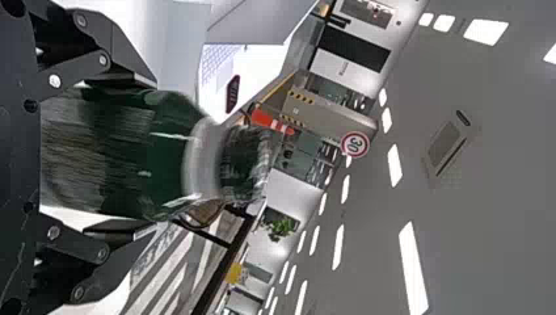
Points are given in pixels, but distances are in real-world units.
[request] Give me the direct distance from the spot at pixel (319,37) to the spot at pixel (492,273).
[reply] 730 cm
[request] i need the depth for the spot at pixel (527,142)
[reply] 223 cm
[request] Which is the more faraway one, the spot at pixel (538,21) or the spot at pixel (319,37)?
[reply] The spot at pixel (319,37)
